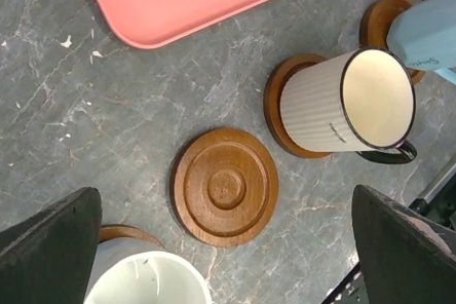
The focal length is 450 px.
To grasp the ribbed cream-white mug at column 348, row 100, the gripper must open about 8.3 cm.
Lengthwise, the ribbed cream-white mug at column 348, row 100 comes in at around 12.1 cm.
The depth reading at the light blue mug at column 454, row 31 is 43.3 cm.
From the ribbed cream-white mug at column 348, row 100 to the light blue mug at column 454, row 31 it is 14.0 cm.
